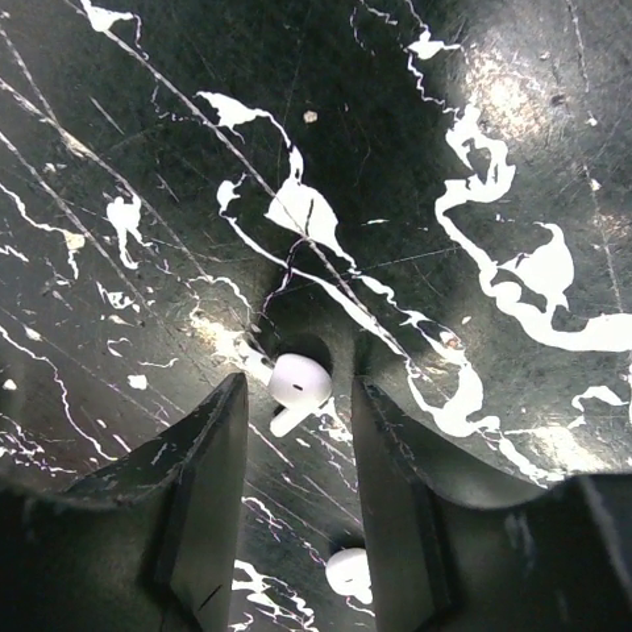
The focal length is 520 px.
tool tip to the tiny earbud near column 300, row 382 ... 0.002 metres.
